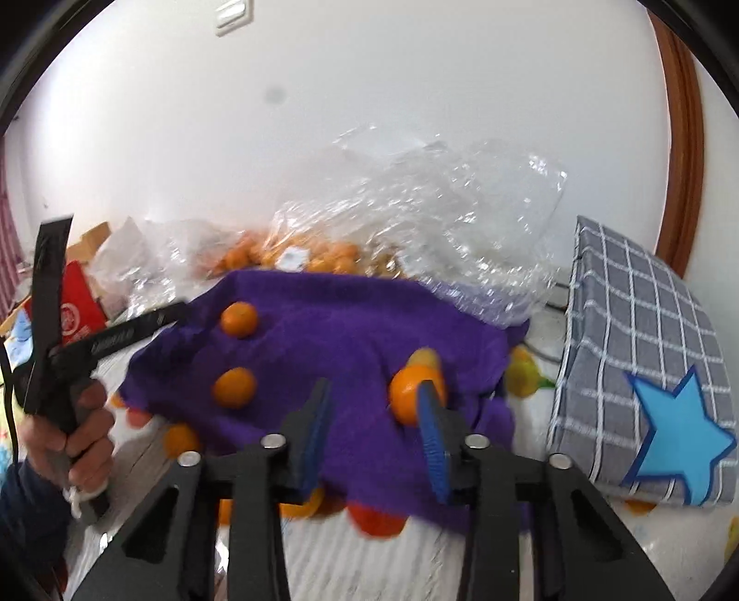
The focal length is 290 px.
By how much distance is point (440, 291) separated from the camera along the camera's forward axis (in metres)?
0.28

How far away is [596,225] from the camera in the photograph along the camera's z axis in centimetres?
27.6

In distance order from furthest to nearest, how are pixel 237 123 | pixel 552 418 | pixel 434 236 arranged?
1. pixel 237 123
2. pixel 434 236
3. pixel 552 418

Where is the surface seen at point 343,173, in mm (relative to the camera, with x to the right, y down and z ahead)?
(-46, -209, 382)

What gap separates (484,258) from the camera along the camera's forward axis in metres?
0.28

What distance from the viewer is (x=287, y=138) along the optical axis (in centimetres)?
40.6

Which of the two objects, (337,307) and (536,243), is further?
(337,307)

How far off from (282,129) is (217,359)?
391 millimetres

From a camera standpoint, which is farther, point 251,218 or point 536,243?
point 251,218

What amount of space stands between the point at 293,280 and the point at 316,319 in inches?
2.44

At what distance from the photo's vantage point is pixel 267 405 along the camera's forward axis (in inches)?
8.45

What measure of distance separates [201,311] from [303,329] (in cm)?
13.2

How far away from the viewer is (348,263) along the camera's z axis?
1.238ft

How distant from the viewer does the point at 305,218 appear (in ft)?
1.35

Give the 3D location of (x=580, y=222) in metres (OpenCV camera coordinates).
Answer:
(0.268, -0.121, 0.286)

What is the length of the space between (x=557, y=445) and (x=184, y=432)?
265 millimetres

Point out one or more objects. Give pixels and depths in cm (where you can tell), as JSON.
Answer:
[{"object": "blue star", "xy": [646, 379]}, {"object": "small yellow fruit", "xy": [426, 358]}, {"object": "purple towel", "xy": [350, 323], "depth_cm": 29.6}, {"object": "red box", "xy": [76, 309]}]

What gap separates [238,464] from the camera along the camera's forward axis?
2.77 inches
